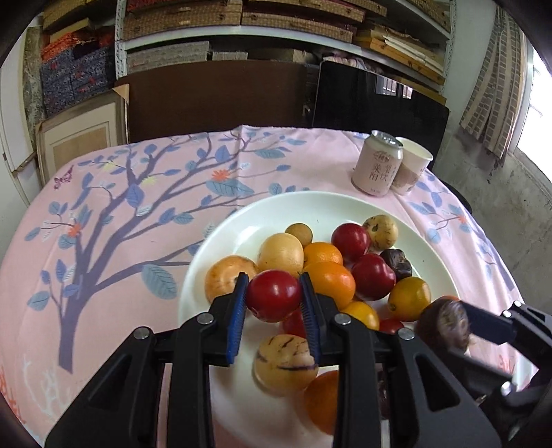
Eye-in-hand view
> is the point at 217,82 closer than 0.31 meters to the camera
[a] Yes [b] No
[b] No
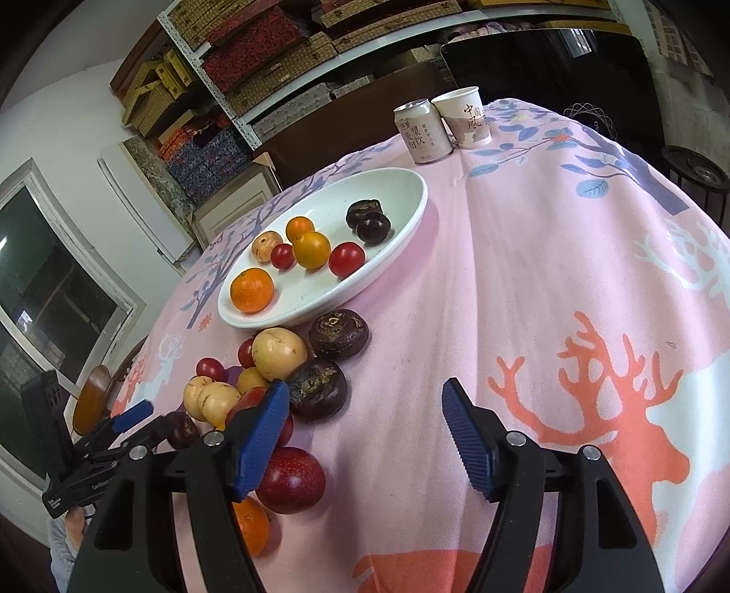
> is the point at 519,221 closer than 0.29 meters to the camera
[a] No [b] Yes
[b] Yes
